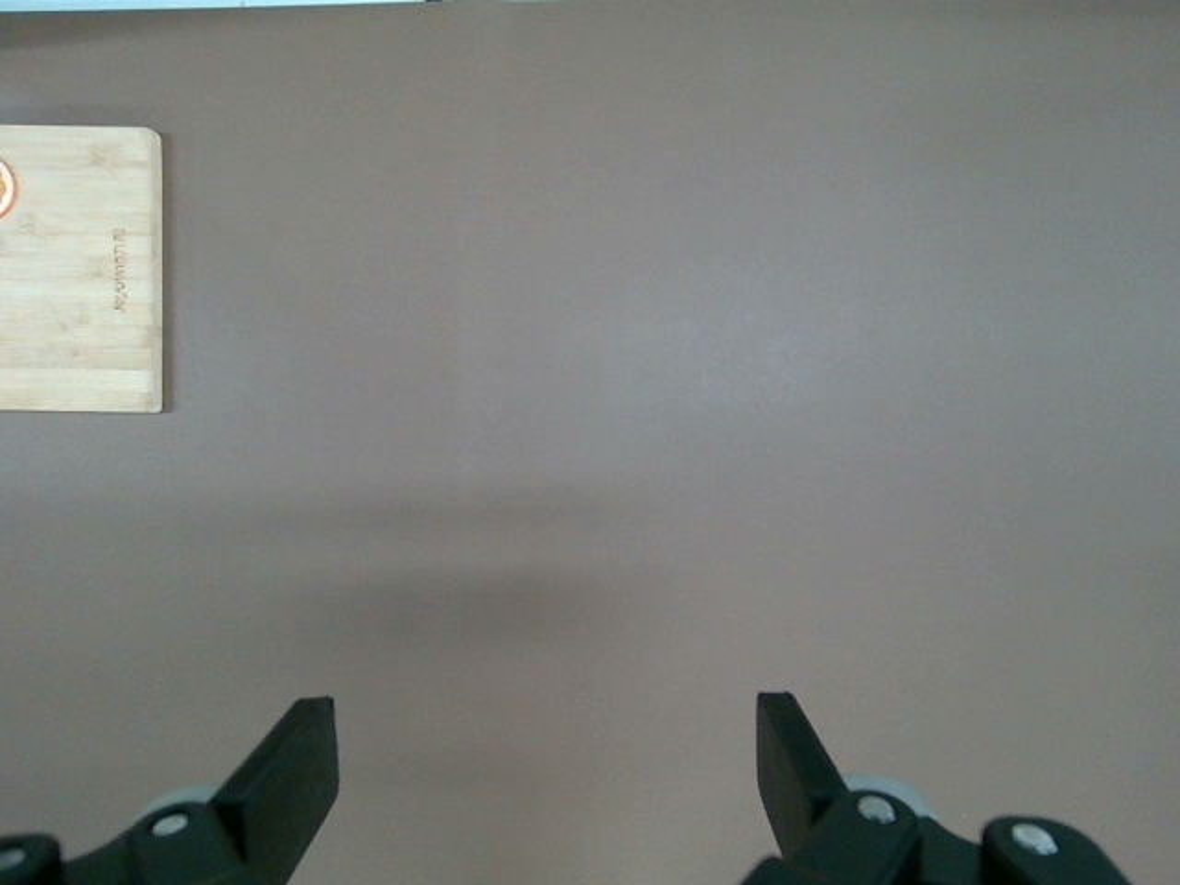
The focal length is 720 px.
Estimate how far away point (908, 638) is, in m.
0.607
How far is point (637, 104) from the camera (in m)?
0.593
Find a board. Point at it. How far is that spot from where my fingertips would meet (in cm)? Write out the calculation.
Where the fingertips would meet: pixel (547, 705), depth ≈ 16.4 cm
Board: pixel (80, 185), depth ≈ 59.6 cm
Forward = object depth − fingertip depth = 59.6 − 16.4 = 43.2 cm
Right of the fingertips ≈ -42.3 cm
Down from the fingertips ≈ -27.9 cm
Straight-line distance = √(forward² + right² + down²) = √(43.2² + (-42.3)² + (-27.9)²) = 66.6 cm
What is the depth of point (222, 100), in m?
0.604
